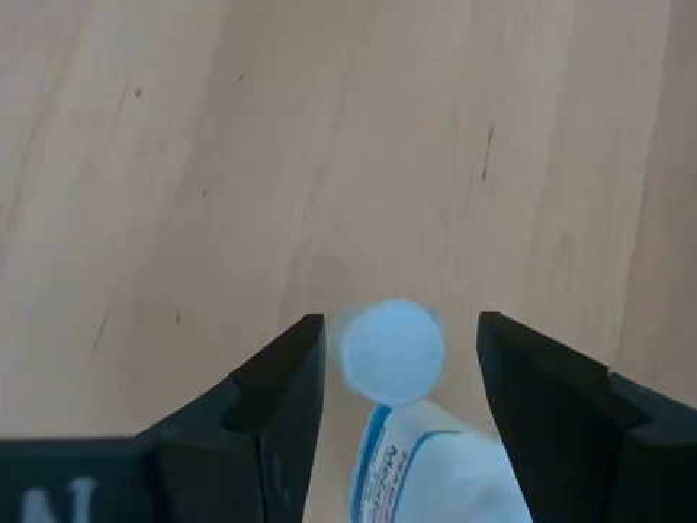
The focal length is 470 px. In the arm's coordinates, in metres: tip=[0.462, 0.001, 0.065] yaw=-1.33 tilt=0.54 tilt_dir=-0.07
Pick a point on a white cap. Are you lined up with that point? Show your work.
White cap: at (392, 347)
Where the gripper would land: (395, 336)
Gap right in the image ~ -0.001 m
Gap up in the image ~ -0.003 m
Image right, in the arm's axes = (cos(yaw), sin(yaw)) = (cos(-1.33), sin(-1.33)) = (0.238, -0.971)
Image up, in the arm's axes = (-sin(yaw), cos(yaw)) = (0.971, 0.238)
Move = gap right * image right + gap up * image up = -0.001 * (0.238, -0.971) + (-0.003) * (0.971, 0.238) = (-0.003, 0.000) m
Goal = tip + move = (0.462, 0.001) + (-0.003, 0.000) = (0.459, 0.001) m
Length of the move = sqrt((-0.003)**2 + 0.000**2) = 0.003 m
Lined up (within 0.02 m)? 0.003 < 0.02, so yes
